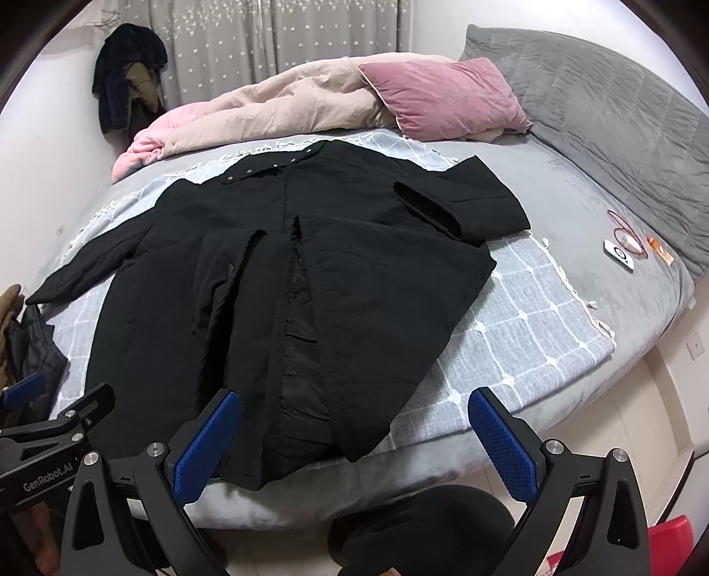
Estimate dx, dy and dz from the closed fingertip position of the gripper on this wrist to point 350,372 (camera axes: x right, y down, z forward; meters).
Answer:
(-0.003, -0.001, 0.023)

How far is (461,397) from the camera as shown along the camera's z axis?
24.3cm

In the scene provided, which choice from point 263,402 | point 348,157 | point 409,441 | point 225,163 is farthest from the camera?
point 225,163

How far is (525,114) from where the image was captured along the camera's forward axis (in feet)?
2.688

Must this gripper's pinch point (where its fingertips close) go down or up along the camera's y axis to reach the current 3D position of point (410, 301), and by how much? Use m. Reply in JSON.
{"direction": "up", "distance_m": 0.043}

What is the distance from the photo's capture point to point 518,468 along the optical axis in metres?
0.066

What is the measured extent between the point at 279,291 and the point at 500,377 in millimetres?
237

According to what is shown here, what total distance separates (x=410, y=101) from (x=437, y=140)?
0.171 metres

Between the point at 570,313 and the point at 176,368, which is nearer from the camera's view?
the point at 176,368

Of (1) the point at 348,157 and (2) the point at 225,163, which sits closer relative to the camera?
(1) the point at 348,157

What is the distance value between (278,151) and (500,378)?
0.701 meters

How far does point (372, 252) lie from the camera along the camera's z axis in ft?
0.760

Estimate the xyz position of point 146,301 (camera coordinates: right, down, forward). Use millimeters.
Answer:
(-281, -12, 289)

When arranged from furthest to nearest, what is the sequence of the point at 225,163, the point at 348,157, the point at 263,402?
the point at 225,163 → the point at 348,157 → the point at 263,402

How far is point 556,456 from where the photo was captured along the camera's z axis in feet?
0.199

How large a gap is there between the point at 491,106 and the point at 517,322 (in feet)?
3.195

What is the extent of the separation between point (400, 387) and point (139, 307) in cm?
34.4

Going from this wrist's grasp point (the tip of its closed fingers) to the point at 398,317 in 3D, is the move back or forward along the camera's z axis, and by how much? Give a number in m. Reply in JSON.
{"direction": "forward", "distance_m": 0.068}

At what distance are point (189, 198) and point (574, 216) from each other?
88.1 cm

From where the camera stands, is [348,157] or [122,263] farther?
[348,157]

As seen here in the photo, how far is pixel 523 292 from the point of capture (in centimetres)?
32.9

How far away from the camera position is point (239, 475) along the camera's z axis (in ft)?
0.504

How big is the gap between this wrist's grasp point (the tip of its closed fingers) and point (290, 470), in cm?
6.9

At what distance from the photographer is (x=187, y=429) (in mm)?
80

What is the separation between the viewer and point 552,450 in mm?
64

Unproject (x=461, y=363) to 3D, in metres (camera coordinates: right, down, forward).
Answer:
(0.111, 0.056, 0.267)

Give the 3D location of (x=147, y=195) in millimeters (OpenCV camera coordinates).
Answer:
(-590, -327, 559)
